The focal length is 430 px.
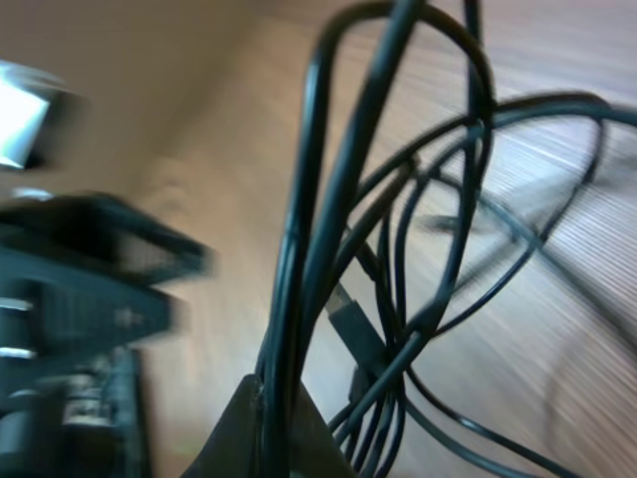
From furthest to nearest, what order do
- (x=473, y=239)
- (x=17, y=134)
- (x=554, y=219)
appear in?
1. (x=473, y=239)
2. (x=554, y=219)
3. (x=17, y=134)

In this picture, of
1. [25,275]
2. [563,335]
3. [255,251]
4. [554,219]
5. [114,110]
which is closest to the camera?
[25,275]

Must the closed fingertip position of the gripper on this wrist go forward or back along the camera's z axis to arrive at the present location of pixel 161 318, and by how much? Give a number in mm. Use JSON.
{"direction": "forward", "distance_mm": 71}

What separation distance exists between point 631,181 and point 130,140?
0.780 meters

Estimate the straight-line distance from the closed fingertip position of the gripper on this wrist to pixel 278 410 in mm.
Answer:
19

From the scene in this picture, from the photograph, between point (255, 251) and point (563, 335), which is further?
point (255, 251)

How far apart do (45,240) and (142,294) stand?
45 mm

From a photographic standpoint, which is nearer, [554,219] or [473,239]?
[554,219]

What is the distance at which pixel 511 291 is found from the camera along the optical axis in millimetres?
259

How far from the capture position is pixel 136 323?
0.537 feet

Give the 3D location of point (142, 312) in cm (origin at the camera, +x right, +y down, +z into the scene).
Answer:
(-6.9, 2.9, 16.3)

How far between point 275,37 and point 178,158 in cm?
27.1

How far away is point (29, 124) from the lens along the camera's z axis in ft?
0.578

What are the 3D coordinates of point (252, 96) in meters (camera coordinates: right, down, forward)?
(-0.097, -0.208, 0.620)

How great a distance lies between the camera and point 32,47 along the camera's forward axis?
64.7 centimetres

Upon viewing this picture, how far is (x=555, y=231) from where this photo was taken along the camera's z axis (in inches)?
10.05

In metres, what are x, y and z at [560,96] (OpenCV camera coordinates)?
(0.148, -0.088, 0.279)

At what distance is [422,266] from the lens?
0.308 meters

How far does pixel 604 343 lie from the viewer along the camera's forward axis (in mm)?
220

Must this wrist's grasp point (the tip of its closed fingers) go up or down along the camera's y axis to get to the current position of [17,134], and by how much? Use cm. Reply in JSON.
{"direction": "up", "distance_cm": 8.0}

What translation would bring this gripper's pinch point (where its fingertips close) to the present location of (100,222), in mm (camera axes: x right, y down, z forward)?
(-106, -43, 124)

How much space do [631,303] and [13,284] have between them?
0.888 feet

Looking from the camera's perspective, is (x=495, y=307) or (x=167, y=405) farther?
(x=167, y=405)

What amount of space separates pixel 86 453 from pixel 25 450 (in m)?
0.066

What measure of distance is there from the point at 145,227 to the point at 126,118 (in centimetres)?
63.9

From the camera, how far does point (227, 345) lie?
1.430 feet

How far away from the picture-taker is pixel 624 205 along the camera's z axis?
23.7cm
